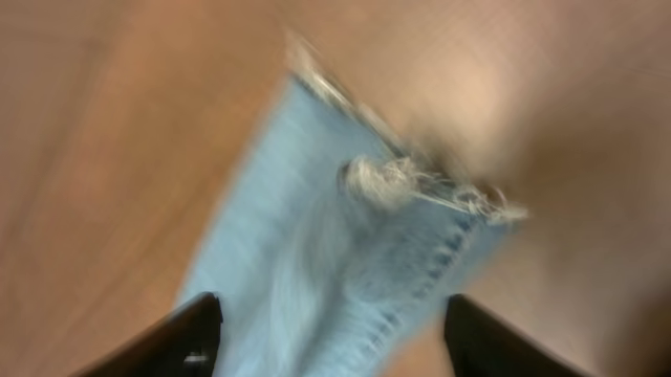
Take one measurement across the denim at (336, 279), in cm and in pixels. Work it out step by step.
True size ≈ 16.7 cm
Edge pixels: (223, 205), (415, 331)
Apparent size = √((415 - 223)² + (331 - 205)²) = 230 px
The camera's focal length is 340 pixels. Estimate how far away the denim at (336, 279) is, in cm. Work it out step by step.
Distance from the camera = focal length · true size / apparent size = 340 · 16.7 / 230 = 24.7 cm
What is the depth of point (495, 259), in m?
0.184
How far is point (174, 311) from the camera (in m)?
0.325
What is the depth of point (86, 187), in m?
0.354
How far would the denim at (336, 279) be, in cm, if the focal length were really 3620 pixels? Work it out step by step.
Distance from the camera = focal length · true size / apparent size = 3620 · 16.7 / 230 = 262.8 cm
